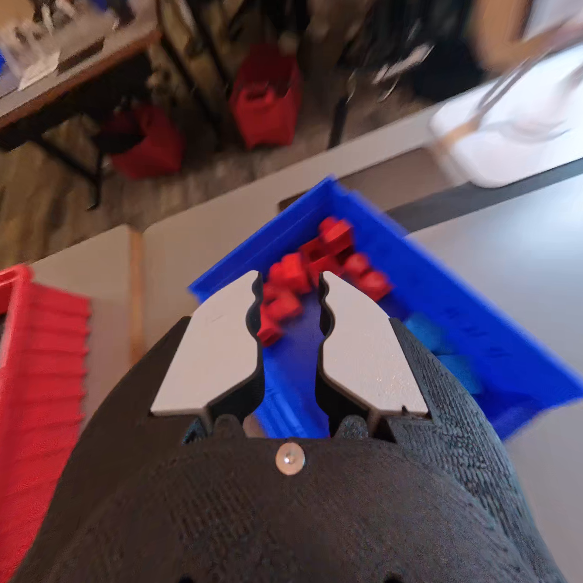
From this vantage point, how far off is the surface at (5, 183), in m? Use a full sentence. Seen from the camera, the surface at (5, 183) lies at a depth of 2.26 metres.
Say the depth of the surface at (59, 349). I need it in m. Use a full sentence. The estimated depth of the surface at (59, 349) from the camera is 0.35 metres.
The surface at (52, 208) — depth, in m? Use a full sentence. In this image, the depth of the surface at (52, 208) is roughly 1.93 metres.
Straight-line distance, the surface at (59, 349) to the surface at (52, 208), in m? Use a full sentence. Measured point to point, the surface at (59, 349) and the surface at (52, 208) are 2.33 metres apart.
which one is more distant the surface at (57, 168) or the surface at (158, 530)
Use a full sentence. Between the surface at (57, 168) and the surface at (158, 530), the one lying at greater depth is the surface at (57, 168).
